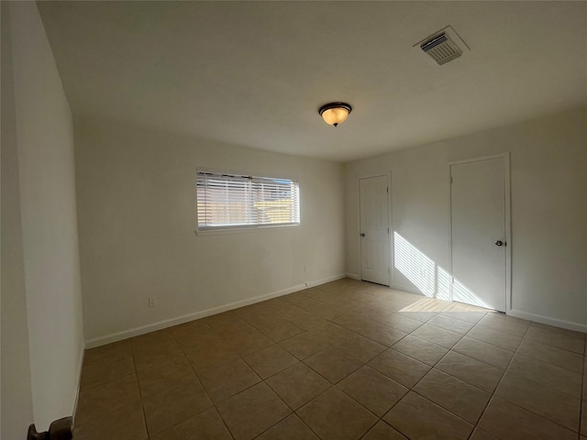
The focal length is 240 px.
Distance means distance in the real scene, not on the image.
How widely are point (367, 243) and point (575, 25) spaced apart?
12.3ft

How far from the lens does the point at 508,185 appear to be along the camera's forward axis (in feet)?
10.0

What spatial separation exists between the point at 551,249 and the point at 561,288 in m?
0.45

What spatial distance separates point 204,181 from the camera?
3311 mm

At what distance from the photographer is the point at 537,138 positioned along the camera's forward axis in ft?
9.36

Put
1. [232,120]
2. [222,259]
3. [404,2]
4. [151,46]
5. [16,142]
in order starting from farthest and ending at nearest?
[222,259], [232,120], [151,46], [404,2], [16,142]

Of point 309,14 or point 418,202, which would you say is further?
point 418,202

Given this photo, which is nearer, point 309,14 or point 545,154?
point 309,14

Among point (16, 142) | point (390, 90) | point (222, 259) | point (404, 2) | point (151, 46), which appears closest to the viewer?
point (16, 142)

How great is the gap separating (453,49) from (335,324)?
9.45ft

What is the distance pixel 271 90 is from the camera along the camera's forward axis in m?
2.05

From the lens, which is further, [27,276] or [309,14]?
[309,14]

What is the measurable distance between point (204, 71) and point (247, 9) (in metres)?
0.66

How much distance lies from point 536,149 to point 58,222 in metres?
4.73

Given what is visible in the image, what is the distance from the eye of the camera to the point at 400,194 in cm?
417

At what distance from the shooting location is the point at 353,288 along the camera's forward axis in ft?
14.5

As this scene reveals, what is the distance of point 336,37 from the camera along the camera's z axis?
147cm

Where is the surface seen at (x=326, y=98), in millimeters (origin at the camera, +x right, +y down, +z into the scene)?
(311, -1130, 2211)

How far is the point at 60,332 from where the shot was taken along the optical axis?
55.2 inches

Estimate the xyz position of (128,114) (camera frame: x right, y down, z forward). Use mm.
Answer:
(-1713, -1102, 2473)

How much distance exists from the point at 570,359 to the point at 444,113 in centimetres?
264

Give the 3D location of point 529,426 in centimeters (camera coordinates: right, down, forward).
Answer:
(152, 133, 153)

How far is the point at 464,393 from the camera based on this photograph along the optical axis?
71.2 inches
